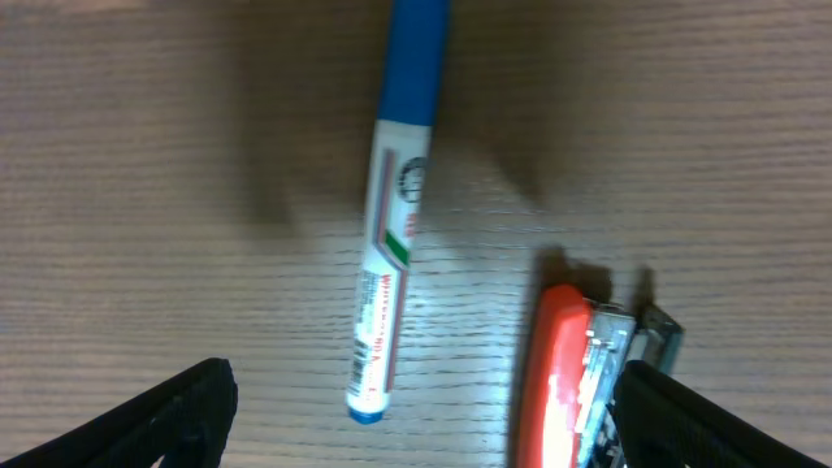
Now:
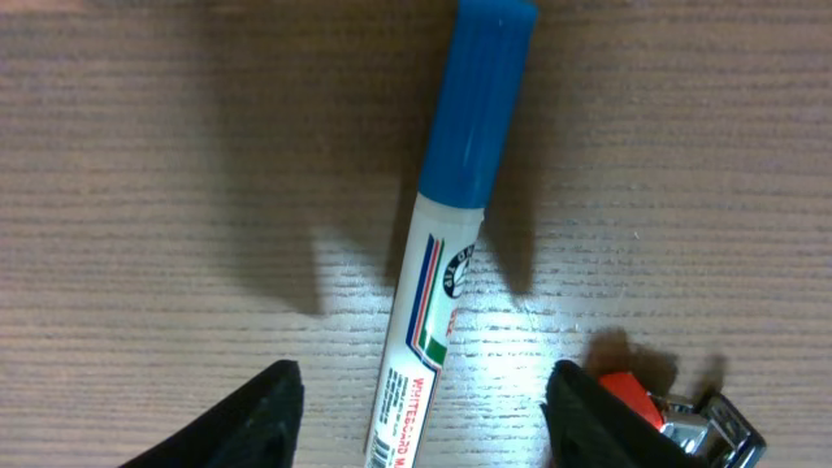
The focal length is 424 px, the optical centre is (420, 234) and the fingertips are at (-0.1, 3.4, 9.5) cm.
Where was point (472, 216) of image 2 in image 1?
[420, 131]
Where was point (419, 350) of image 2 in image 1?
[384, 248]
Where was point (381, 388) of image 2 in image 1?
[358, 291]
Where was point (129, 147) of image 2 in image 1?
[171, 104]
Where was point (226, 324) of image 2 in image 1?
[236, 250]
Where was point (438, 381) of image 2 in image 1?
[406, 283]
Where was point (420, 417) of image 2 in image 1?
[391, 313]
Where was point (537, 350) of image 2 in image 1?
[491, 266]
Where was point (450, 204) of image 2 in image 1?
[401, 121]
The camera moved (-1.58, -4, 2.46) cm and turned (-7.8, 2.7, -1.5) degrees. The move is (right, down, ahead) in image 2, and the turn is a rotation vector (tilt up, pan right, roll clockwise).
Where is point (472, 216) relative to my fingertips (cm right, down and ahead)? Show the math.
In image 1: (420, 131)
Lens distortion: small
Corrected for the turn = (420, 131) rotated by (7.8, -2.7, 1.5) degrees = (403, 67)
Shift in y = 67 - 216 = -149 px
Pixels from centre = 67 - 234 = -167 px
Depth = (focal length * move down - pixels from centre * move ahead) / shift = (424 * (-4) - (-167) * 2.46) / (-149) = (-1696 - (-410.82)) / (-149) = -1285.18 / (-149) = 8.6 cm
Right of the camera = (x - centre x) * depth / focal length = (472 - 420) * 8.6 / 424 = 1.1 cm
Down from the camera = (y - centre y) * depth / focal length = (216 - 234) * 8.6 / 424 = -0.4 cm
Offset = (right, down, depth) - fingertips = (1.1, -0.4, 8.6) - (-0.1, 3.4, 9.5) = (1.2, -3.8, -0.9) cm
Between the fingers? no
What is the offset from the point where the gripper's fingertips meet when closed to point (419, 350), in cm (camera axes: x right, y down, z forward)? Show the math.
In image 1: (384, 248)
Lens distortion: small
Corrected for the turn = (384, 248) rotated by (7.8, -2.7, 1.5) degrees = (364, 189)
Shift in y = 189 - 350 = -161 px
Pixels from centre = 189 - 234 = -45 px
Depth = (focal length * move down - pixels from centre * move ahead) / shift = (424 * (-4) - (-45) * 2.46) / (-161) = (-1696 - (-110.7)) / (-161) = -1585.3 / (-161) = 9.8 cm
Right of the camera = (x - centre x) * depth / focal length = (419 - 420) * 9.8 / 424 = 0.0 cm
Down from the camera = (y - centre y) * depth / focal length = (350 - 234) * 9.8 / 424 = 2.7 cm
Offset = (right, down, depth) - fingertips = (0.0, 2.7, 9.8) - (-0.1, 3.4, 9.5) = (0.1, -0.7, 0.3) cm
Between the fingers? maybe
